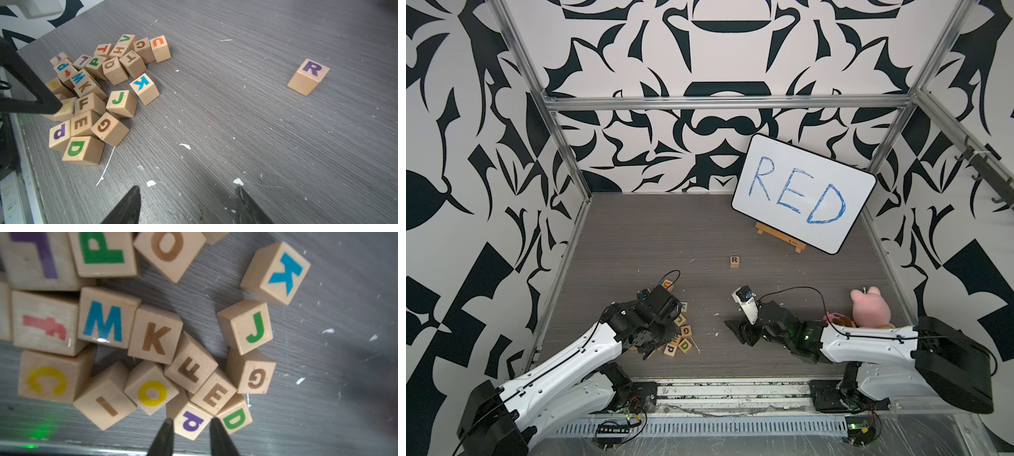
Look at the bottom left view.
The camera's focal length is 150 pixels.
[INFO] the purple block at x=191, y=426 horizontal offset from tool tip: 0.3 centimeters right
[INFO] remaining fingertip advance to the purple block at x=191, y=426: 1.9 centimeters
